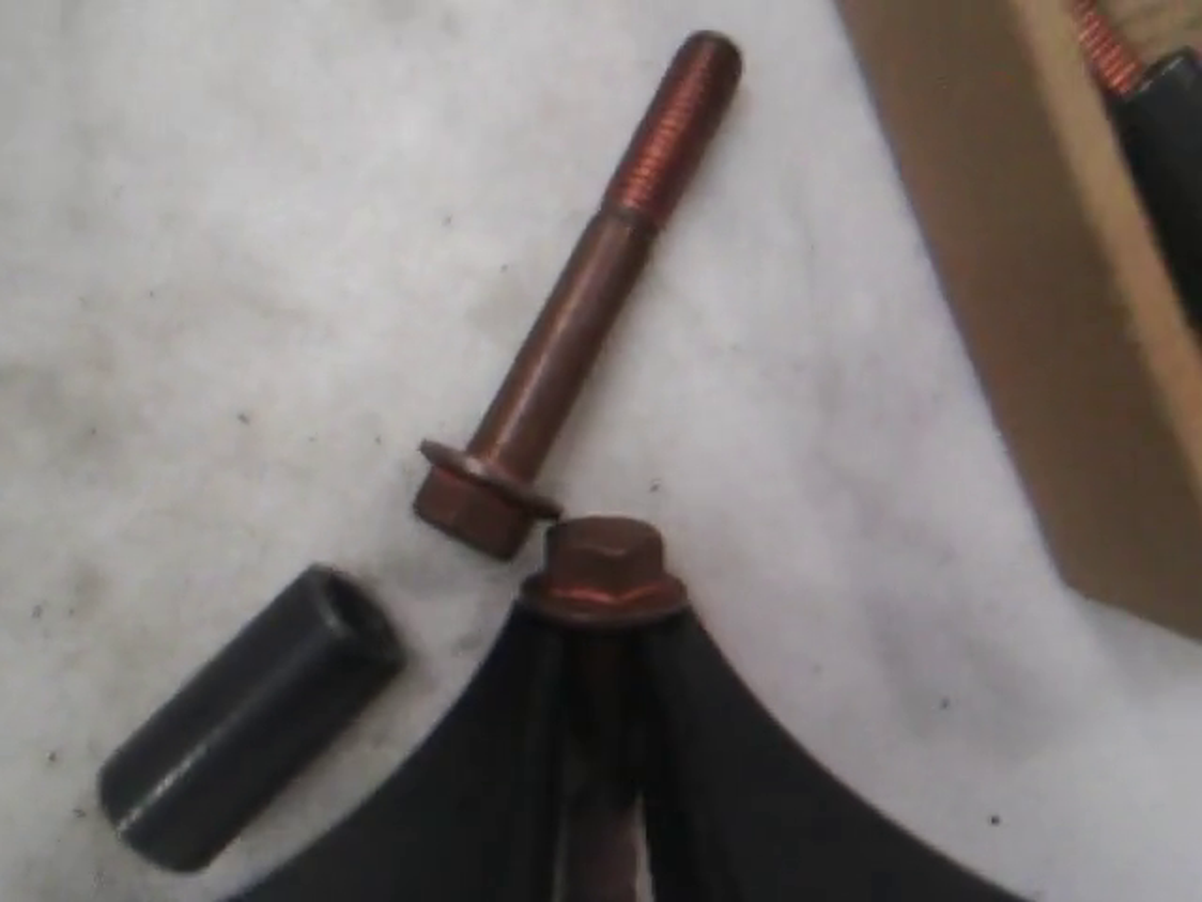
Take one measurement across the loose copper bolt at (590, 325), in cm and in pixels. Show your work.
Physical size ≈ 6.4 cm
Opposite edges: (455, 536), (712, 136)
Size in the image = √((712 − 455)² + (536 − 136)²) = 475 px
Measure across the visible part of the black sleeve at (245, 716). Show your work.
Physical size ≈ 1.8 cm
Opposite edges: (199, 669), (299, 771)
Size in the image = √((299 − 199)² + (771 − 669)²) = 143 px
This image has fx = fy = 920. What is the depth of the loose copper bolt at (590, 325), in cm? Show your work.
Depth = focal length × physical size ÷ size in the image = 920 × 6.4 ÷ 475 = 12.4 cm
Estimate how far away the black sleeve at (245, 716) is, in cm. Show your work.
Depth = focal length × physical size ÷ size in the image = 920 × 1.8 ÷ 143 = 11.6 cm
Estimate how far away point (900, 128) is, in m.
0.129
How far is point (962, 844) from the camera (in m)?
0.134
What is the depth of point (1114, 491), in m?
0.112
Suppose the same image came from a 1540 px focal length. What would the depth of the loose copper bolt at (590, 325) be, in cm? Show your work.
Depth = focal length × physical size ÷ size in the image = 1540 × 6.4 ÷ 475 = 20.7 cm
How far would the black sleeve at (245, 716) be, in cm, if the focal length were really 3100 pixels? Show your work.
Depth = focal length × physical size ÷ size in the image = 3100 × 1.8 ÷ 143 = 39.0 cm
